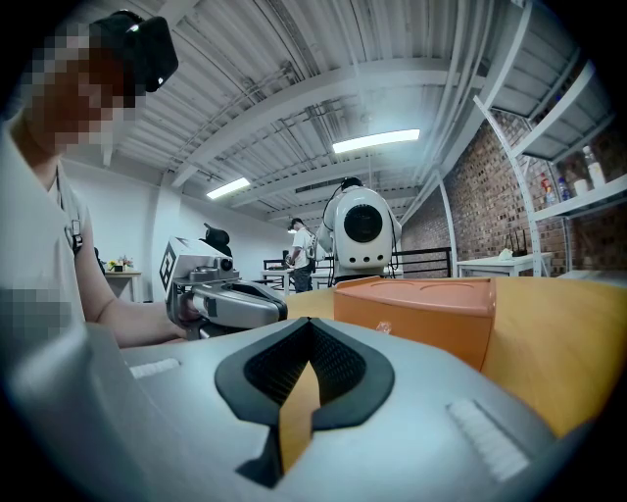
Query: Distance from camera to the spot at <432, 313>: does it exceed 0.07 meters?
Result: Yes
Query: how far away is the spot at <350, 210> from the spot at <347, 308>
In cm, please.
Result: Around 34.5 centimeters.
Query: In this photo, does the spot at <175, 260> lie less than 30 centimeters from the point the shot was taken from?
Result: Yes
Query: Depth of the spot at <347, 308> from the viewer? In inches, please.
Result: The spot at <347, 308> sits about 10.3 inches away.
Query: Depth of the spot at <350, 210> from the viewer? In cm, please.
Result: Estimated at 49.7 centimeters.
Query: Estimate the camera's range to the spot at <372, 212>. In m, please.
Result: Approximately 0.492 meters.
